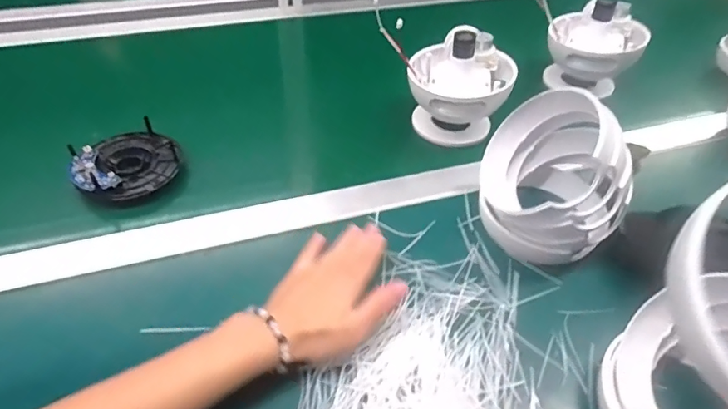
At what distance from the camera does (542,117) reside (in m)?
0.444

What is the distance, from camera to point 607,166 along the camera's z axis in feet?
1.193

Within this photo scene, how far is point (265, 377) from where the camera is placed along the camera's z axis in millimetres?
336

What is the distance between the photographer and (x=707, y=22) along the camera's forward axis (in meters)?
1.094

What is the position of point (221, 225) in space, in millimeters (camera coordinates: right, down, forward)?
(-136, 20, 456)

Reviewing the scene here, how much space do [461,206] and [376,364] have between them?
0.193 metres

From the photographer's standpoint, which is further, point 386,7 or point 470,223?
point 386,7

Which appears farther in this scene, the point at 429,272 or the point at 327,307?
the point at 429,272

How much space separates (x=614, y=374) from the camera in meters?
0.339

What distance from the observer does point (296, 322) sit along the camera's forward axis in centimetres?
33.4

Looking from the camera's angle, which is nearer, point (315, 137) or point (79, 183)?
point (79, 183)

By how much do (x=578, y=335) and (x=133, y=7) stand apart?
79.0 cm

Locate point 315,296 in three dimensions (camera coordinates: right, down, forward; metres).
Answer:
(-0.037, 0.070, 0.362)

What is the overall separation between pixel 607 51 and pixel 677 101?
735 mm

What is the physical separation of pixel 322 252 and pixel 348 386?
0.388 feet

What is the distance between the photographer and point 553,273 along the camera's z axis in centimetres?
42.7

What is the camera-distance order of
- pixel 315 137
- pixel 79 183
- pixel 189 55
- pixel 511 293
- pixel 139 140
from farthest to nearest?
pixel 189 55 → pixel 315 137 → pixel 139 140 → pixel 79 183 → pixel 511 293

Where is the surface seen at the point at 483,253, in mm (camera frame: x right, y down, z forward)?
(110, 45, 439)

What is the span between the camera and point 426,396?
33.9 centimetres

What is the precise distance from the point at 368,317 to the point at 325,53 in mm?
642

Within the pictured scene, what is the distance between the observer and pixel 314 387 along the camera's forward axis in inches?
13.56

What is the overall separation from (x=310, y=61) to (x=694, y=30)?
2.969 feet

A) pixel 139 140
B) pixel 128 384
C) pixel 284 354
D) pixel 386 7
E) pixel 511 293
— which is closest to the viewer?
pixel 128 384
